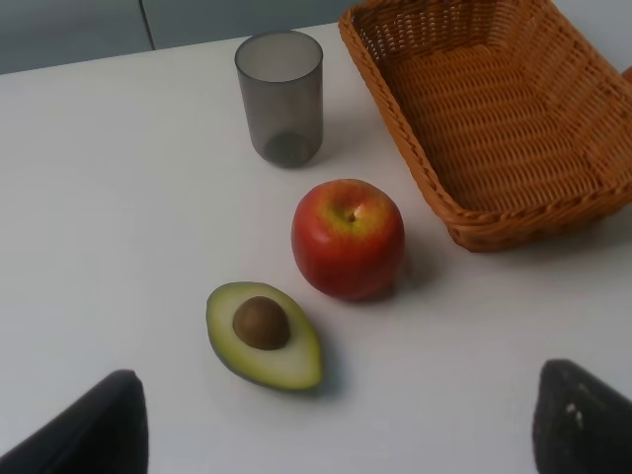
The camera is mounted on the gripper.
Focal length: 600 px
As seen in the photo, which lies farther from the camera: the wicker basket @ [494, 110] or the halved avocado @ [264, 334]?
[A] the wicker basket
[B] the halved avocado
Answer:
[A]
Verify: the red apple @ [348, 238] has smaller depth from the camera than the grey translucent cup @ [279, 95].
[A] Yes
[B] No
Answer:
[A]
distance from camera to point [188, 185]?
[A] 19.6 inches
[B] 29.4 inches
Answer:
[A]
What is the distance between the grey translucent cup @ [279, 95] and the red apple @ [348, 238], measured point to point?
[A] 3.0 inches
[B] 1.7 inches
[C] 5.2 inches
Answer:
[C]
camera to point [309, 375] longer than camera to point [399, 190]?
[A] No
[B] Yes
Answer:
[A]
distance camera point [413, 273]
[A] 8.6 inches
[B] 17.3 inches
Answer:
[B]
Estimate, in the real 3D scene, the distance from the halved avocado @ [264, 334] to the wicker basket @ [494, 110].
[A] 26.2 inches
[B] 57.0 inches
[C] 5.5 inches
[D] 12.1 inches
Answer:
[D]
